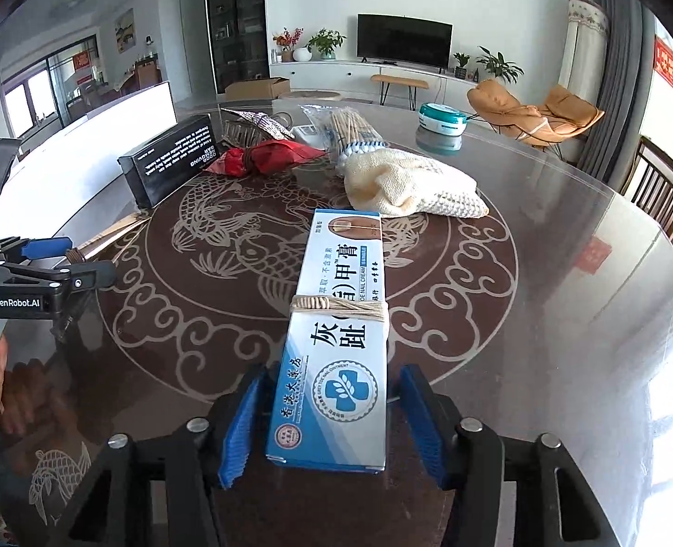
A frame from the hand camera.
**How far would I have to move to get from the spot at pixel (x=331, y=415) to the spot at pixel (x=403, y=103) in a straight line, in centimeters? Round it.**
273 centimeters

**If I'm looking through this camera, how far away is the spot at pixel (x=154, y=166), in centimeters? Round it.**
21 centimeters

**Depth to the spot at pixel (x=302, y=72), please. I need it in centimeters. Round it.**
223 centimeters

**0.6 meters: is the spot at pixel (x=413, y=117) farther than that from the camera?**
nope

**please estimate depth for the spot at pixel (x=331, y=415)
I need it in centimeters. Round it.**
9 centimeters

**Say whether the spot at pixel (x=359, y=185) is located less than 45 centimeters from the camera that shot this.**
yep

